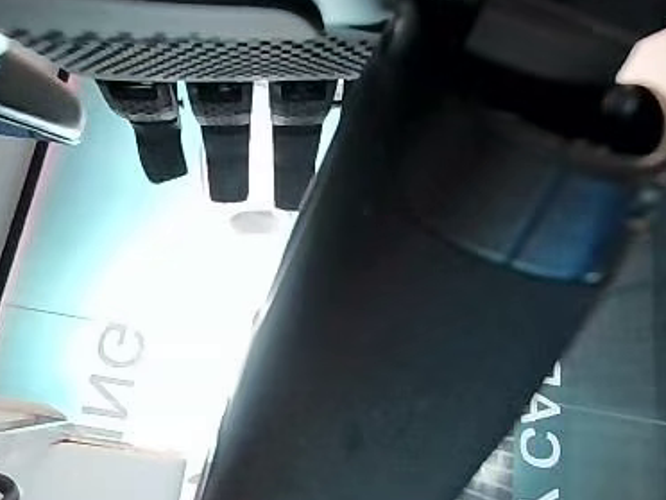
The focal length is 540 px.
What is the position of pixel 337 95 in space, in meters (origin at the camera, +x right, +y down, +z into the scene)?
(0.001, -0.036, 0.125)

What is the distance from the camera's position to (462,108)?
0.059 meters

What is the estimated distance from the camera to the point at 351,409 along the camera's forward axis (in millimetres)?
71

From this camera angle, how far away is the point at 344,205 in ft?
0.216

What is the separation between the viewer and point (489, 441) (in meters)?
0.072

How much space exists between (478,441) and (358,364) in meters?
0.019

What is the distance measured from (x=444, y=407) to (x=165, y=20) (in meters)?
0.059

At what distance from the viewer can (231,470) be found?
3.14 inches

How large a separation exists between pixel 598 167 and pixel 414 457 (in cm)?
4.3

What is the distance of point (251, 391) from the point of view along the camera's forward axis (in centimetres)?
7.7

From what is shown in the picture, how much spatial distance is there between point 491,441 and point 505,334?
0.017m

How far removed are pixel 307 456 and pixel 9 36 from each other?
6.7 centimetres

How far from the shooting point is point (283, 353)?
0.072 metres

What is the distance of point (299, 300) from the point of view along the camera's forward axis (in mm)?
70

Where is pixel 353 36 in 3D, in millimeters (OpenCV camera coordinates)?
(2, -27, 70)

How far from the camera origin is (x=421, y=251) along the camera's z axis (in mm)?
62

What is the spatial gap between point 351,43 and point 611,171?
0.117 ft

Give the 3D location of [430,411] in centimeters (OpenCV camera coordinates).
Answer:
(1.2, 2.1, 7.0)
